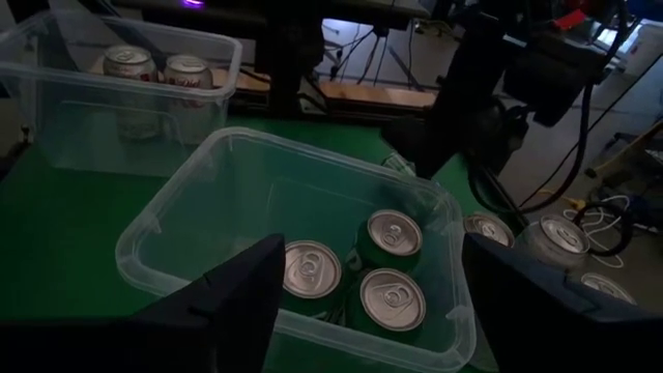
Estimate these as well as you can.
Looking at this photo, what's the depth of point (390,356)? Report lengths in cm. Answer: 20.9
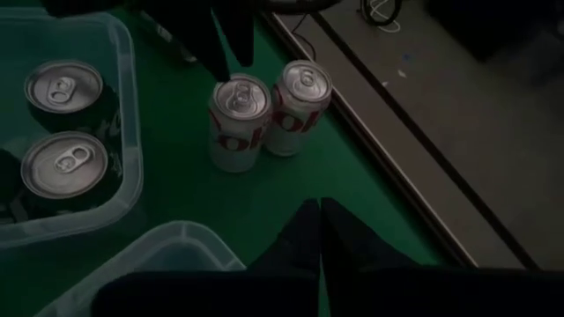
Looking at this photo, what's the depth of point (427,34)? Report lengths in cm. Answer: 203.7
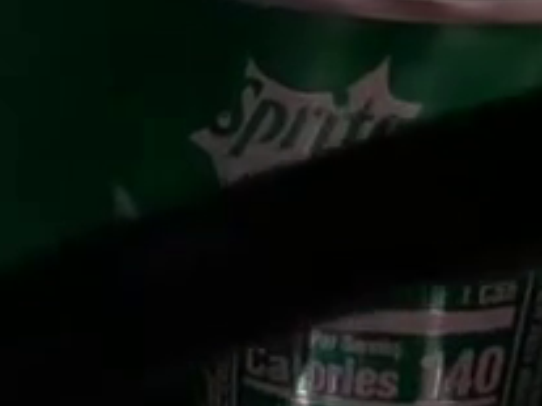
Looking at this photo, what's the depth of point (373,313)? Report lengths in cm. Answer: 8.2
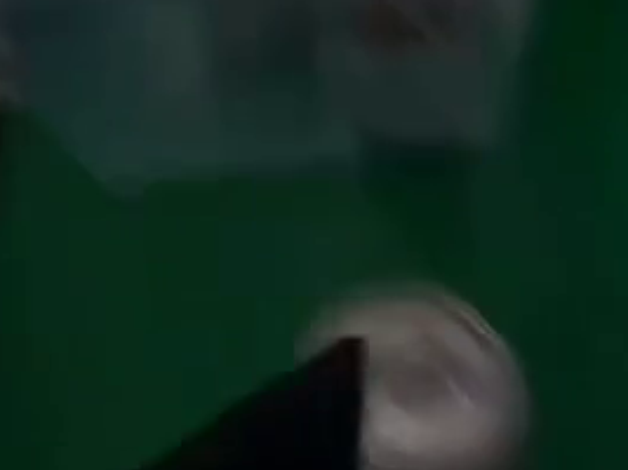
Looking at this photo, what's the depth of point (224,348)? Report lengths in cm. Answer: 35.0
